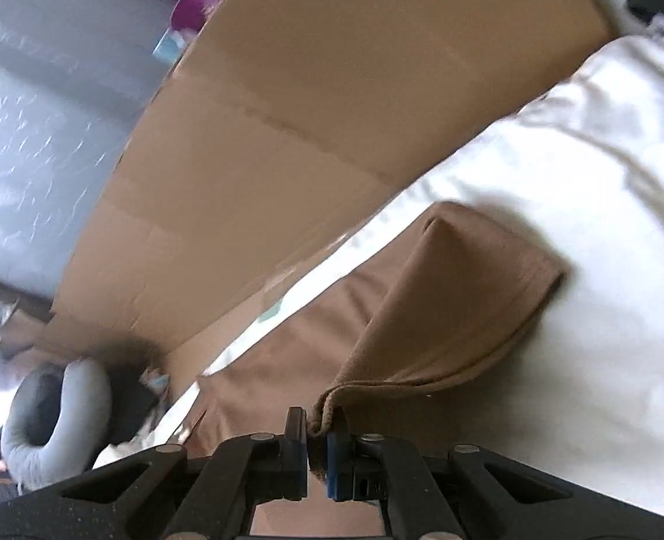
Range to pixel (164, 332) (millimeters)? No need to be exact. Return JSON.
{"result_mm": 612}
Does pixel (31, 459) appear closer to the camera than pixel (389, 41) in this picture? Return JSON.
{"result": false}
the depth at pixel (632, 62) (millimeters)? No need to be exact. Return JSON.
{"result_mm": 196}
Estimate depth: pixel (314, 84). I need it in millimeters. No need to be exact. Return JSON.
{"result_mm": 274}
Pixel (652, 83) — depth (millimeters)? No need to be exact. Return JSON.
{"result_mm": 181}
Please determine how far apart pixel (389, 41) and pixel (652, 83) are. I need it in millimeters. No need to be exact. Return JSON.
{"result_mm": 159}
